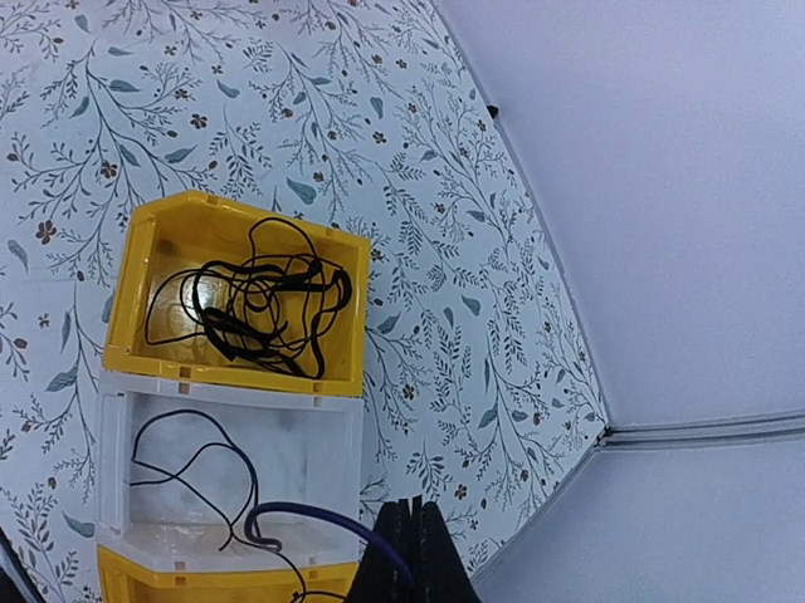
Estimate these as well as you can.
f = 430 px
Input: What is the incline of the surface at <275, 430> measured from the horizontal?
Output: Approximately 1°.
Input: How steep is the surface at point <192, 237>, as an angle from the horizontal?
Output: Approximately 85°.
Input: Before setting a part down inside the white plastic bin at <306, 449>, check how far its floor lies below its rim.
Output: Approximately 3.0 inches.
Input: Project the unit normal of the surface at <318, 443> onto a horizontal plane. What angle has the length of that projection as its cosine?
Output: Approximately 3°.
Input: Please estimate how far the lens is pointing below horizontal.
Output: Approximately 53°.
